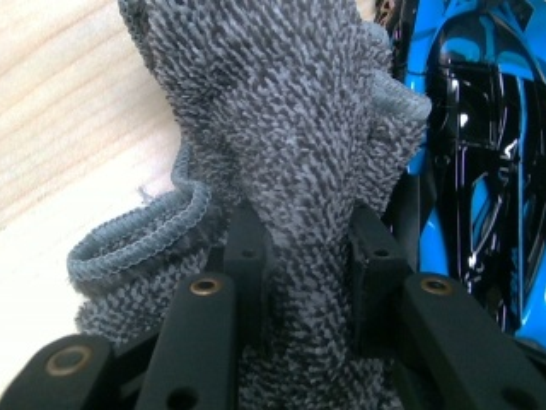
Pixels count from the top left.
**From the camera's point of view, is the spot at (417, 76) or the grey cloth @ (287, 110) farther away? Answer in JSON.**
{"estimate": "spot at (417, 76)"}

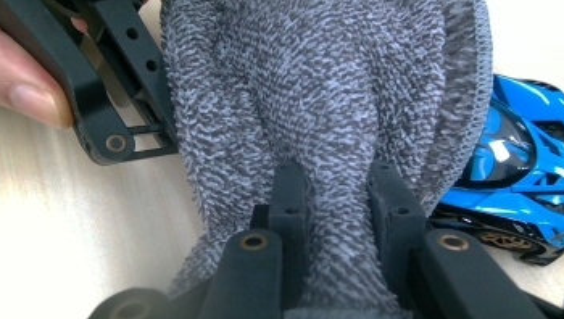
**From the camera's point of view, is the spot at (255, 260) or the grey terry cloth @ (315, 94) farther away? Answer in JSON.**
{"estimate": "grey terry cloth @ (315, 94)"}

